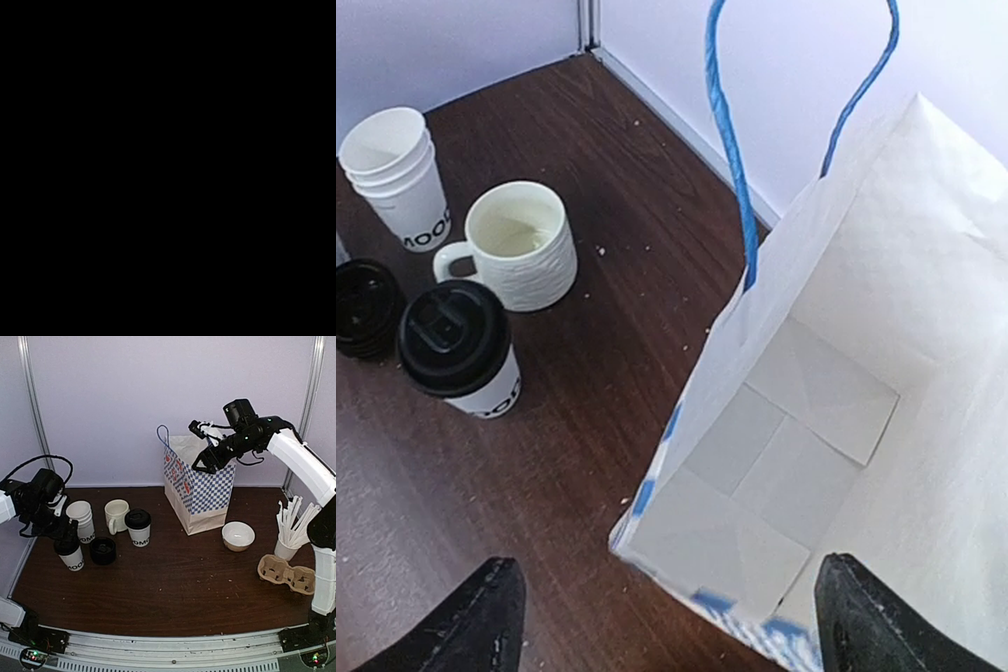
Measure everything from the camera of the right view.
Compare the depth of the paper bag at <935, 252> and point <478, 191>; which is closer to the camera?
the paper bag at <935, 252>
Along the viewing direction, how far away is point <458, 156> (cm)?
around 53.2 centimeters
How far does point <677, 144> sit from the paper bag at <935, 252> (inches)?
around 14.7 inches
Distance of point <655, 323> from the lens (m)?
around 0.458 meters
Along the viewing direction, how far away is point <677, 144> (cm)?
around 56.9 centimeters
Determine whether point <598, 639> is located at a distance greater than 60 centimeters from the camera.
nope
